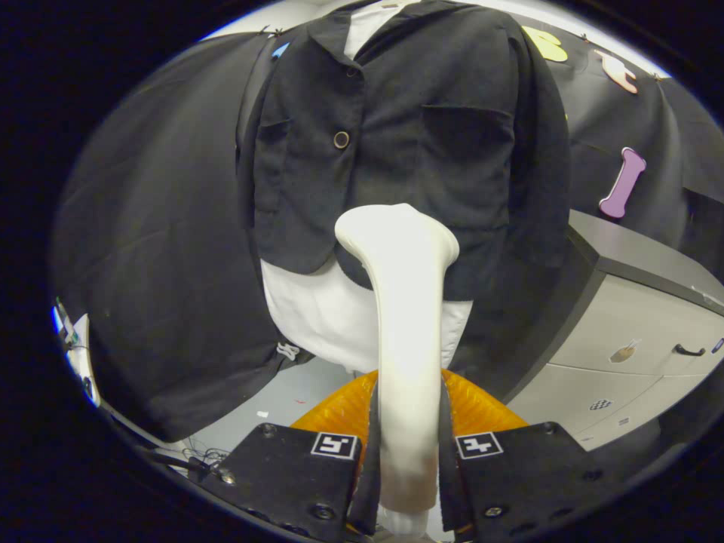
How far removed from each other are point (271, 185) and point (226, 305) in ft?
2.827

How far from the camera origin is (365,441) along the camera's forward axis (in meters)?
0.069

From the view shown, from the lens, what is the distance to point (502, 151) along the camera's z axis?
18.8cm

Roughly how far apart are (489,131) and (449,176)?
7.3cm

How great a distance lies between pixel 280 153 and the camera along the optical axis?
0.298 metres

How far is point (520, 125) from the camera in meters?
0.191

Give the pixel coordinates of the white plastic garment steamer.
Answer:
[400, 302]

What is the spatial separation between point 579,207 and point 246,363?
163.2 centimetres

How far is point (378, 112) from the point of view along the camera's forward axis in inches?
8.76

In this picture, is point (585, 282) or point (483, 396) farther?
point (585, 282)

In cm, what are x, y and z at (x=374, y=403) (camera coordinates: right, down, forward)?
(0.2, 7.1, 9.9)

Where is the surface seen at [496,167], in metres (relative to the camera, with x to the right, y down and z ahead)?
(0.131, -0.126, 0.199)

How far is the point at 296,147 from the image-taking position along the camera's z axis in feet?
0.932

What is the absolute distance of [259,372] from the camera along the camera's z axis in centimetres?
112.6

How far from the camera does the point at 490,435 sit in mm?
54

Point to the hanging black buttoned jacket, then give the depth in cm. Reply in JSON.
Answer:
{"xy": [406, 144], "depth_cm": 22.7}

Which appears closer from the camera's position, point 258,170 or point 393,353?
point 393,353

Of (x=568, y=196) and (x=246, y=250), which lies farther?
(x=246, y=250)

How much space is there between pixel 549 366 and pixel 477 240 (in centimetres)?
22.9
